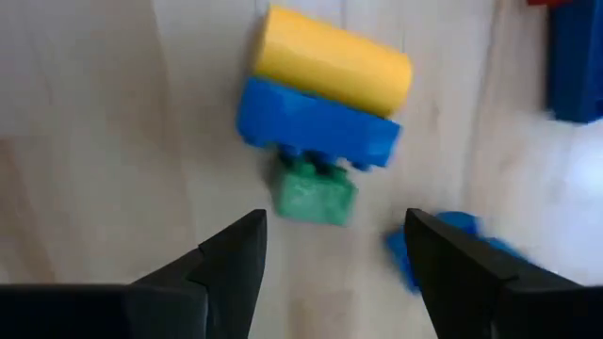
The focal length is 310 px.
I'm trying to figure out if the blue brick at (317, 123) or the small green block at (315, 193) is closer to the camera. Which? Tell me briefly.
The blue brick is nearer.
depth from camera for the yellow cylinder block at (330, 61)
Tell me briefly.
The depth is 117 mm.
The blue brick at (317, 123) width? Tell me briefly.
Best guess: 23 mm.
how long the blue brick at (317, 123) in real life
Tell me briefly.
It's about 69 mm long.
